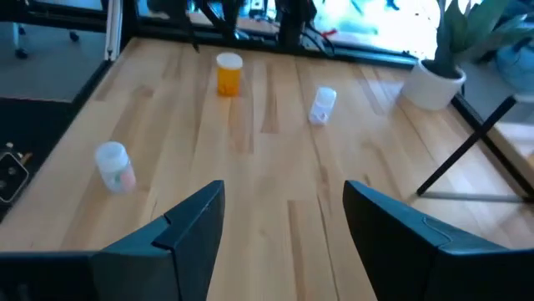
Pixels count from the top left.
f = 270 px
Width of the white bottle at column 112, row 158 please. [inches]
Approximately 1.3 in.
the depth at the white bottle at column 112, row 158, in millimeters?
Approximately 299 mm.
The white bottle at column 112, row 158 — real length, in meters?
Approximately 0.066 m.
